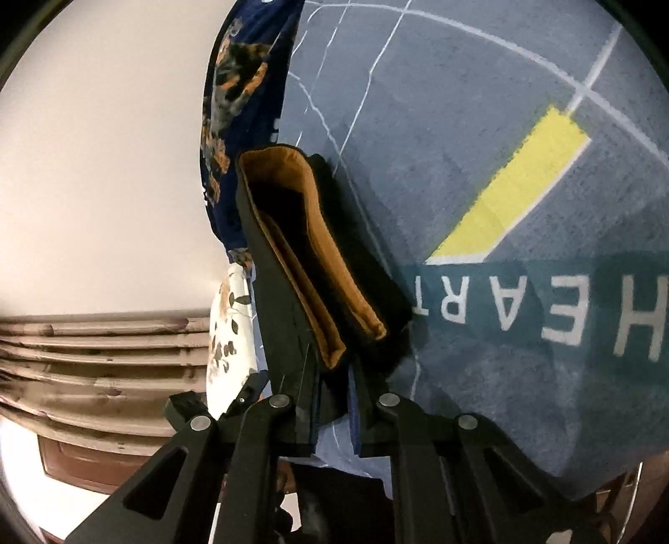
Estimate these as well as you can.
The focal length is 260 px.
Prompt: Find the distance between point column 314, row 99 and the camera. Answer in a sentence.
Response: The depth of point column 314, row 99 is 218 mm.

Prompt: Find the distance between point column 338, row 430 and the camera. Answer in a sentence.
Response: The depth of point column 338, row 430 is 191 mm.

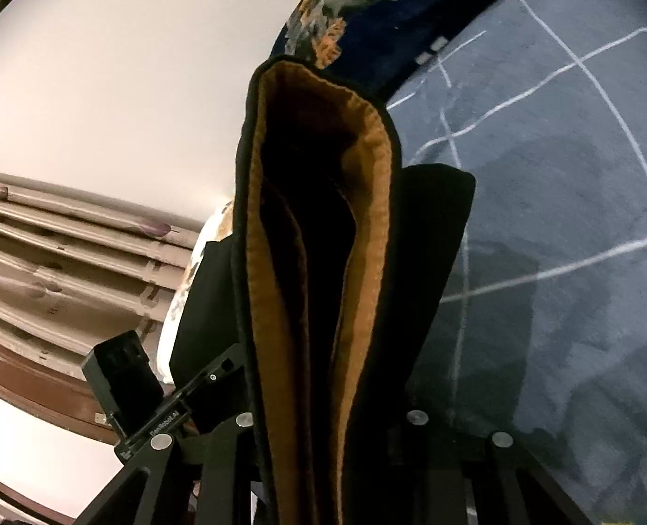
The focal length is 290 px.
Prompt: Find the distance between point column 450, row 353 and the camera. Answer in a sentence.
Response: The depth of point column 450, row 353 is 144 mm.

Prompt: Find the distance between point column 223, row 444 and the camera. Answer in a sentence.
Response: The depth of point column 223, row 444 is 65 mm.

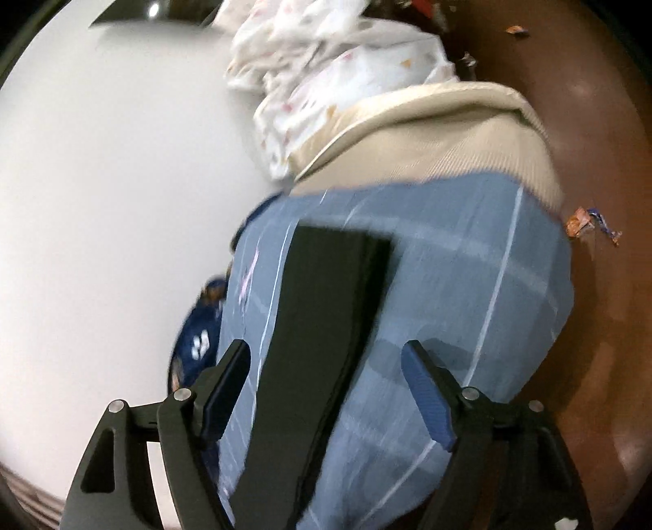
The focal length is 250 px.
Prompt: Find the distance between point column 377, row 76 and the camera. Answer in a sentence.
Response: The depth of point column 377, row 76 is 308 mm.

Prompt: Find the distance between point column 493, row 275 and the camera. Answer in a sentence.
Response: The depth of point column 493, row 275 is 105 mm.

